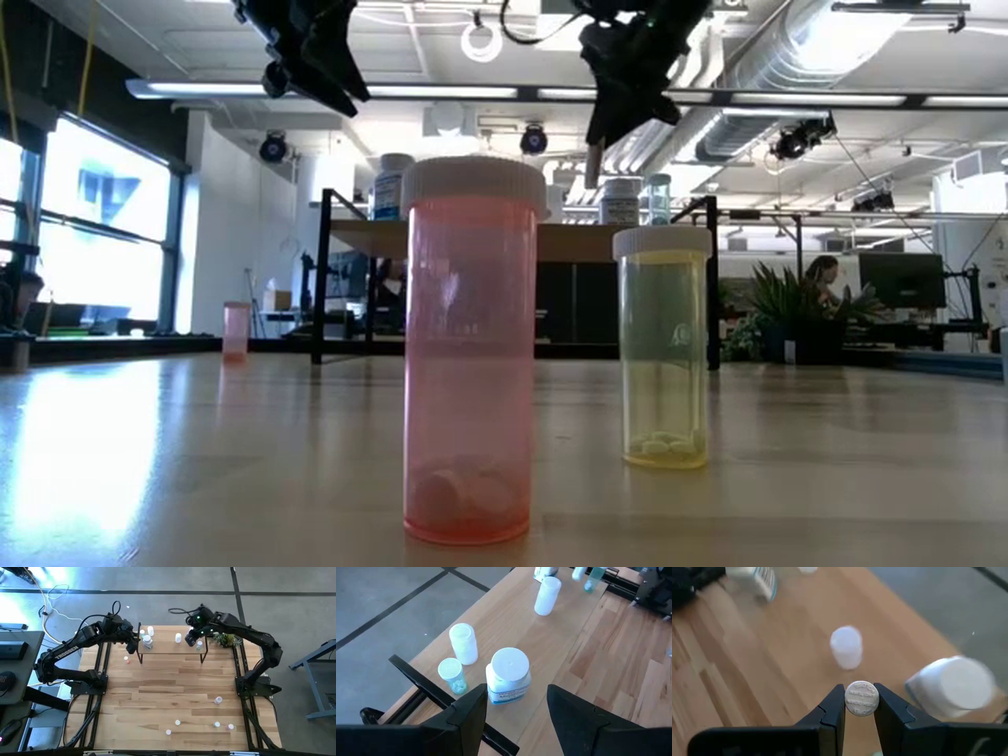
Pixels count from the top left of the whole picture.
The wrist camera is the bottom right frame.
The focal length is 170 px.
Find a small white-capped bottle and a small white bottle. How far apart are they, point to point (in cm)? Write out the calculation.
Small white-capped bottle: at (862, 697), depth ~ 9.1 cm
Small white bottle: at (846, 646), depth ~ 16.9 cm
Gap in the image plane ~ 3.6 cm
Depth gap = 16.9 - 9.1 = 7.8 cm
Straight-line distance = sqrt(gap in the image plane**2 + depth gap**2) = sqrt(3.6**2 + 7.8**2) = 8.6 cm
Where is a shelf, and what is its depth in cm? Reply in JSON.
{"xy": [803, 635], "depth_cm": 24.3}
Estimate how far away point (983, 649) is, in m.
1.19
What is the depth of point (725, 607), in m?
0.45
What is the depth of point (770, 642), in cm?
24.5
